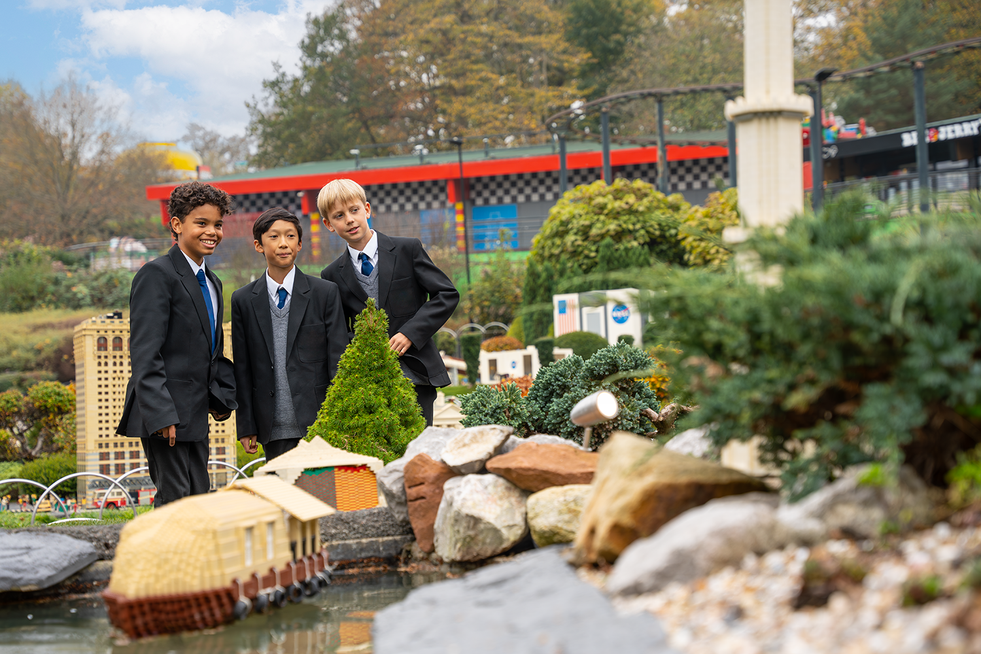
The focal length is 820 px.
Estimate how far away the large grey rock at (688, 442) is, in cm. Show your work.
Opposite edges: (664, 446), (715, 446)
Physical size ≈ 22.7 cm
Size in the image = 715 - 664 = 51 px
Distance from the camera = focal length × physical size / size in the image = 820 × 22.7 / 51 = 365.0 cm
